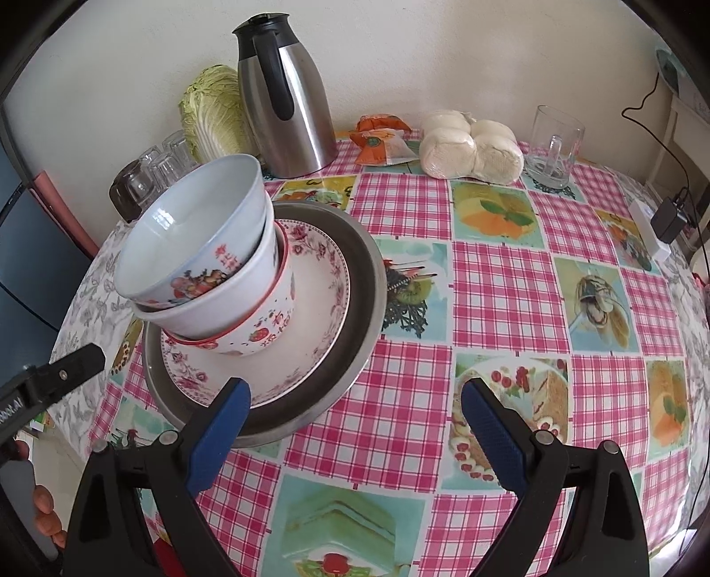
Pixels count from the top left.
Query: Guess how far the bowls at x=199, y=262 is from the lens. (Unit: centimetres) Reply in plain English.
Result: The camera is separated from the bowls at x=199, y=262 by 10.3 cm.
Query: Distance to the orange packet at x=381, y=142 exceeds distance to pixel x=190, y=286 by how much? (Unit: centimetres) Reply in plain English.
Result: In this image, the orange packet at x=381, y=142 is behind pixel x=190, y=286 by roughly 22.5 cm.
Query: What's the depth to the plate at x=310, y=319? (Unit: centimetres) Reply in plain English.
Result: The plate at x=310, y=319 is at a depth of 22.0 cm.
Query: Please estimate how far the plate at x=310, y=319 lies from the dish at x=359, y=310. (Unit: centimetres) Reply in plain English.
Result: The actual distance between the plate at x=310, y=319 and the dish at x=359, y=310 is close to 5.3 cm.
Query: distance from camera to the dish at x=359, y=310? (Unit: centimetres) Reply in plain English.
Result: In camera coordinates, the dish at x=359, y=310 has a depth of 18.5 cm.
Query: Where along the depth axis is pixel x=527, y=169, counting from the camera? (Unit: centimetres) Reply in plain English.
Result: Pixel x=527, y=169 lies at roughly 32.6 cm from the camera.
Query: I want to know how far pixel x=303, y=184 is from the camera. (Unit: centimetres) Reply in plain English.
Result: Pixel x=303, y=184 sits 37.4 cm from the camera.
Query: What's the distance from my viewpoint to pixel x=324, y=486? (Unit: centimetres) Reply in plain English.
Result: Relative to the camera, pixel x=324, y=486 sits at a depth of 17.6 cm.
